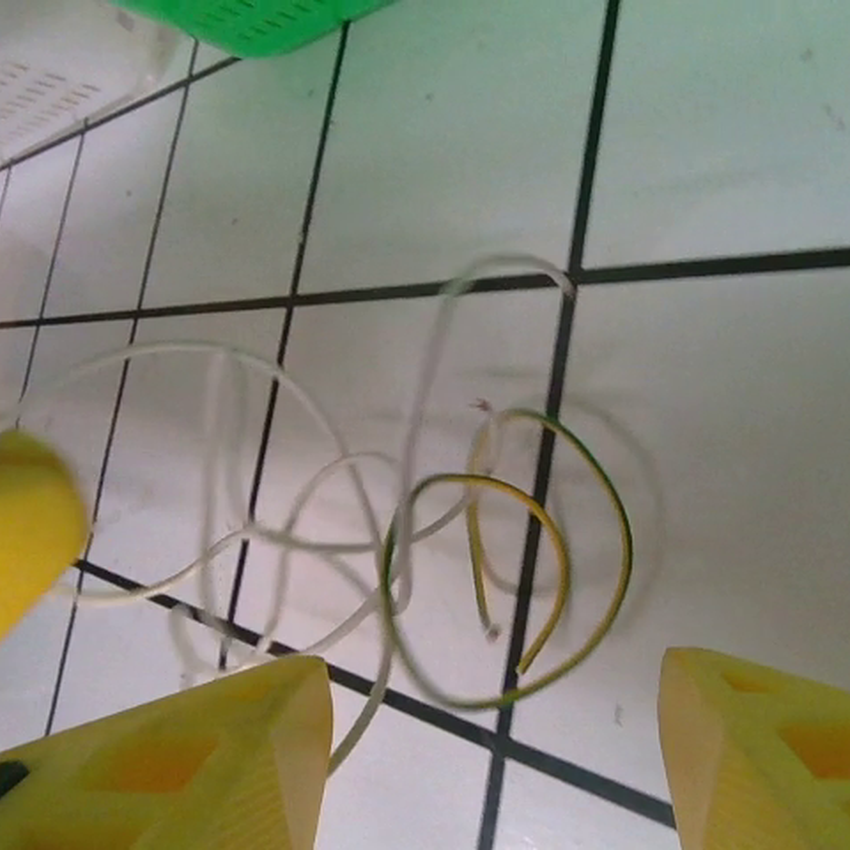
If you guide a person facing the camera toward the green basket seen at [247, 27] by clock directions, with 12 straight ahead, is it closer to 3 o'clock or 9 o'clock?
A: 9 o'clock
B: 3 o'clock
B
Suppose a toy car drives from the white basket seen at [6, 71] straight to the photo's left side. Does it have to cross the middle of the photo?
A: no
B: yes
A
